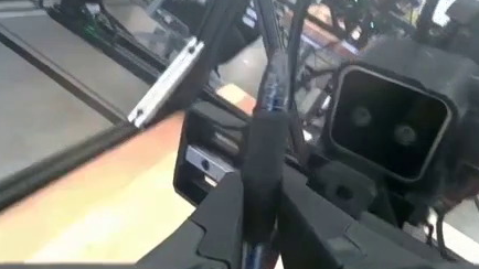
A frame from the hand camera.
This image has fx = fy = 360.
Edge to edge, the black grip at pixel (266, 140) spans 11 mm.
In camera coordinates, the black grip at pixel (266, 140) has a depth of 101 mm.
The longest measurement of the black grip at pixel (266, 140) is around 39 mm.
